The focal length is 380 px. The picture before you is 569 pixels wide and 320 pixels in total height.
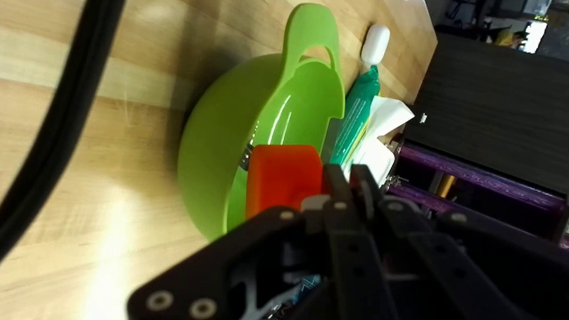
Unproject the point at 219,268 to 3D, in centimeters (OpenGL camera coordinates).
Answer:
(-1.6, -2.7, -9.5)

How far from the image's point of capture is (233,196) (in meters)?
0.389

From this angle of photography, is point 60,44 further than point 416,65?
No

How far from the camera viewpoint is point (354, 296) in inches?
3.13

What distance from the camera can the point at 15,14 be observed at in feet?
0.629

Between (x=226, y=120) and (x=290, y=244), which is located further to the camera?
(x=226, y=120)

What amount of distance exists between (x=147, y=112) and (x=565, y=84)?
1.294 m

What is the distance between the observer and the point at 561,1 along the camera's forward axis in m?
4.517

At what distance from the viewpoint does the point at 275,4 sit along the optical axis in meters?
0.371

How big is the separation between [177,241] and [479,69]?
1.204 meters

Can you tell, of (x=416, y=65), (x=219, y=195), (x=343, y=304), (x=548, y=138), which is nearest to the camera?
(x=343, y=304)

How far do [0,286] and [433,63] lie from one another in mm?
1338

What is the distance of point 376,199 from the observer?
0.138m

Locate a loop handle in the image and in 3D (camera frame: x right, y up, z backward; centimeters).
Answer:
[311, 28], at (1.9, 9.6, -27.9)

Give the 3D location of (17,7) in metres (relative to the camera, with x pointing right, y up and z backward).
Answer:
(-0.135, 0.077, -0.191)

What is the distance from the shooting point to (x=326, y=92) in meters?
0.369

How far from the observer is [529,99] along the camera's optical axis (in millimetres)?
1196

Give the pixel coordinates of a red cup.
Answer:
(283, 174)

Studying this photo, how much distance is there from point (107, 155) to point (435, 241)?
9.41 inches
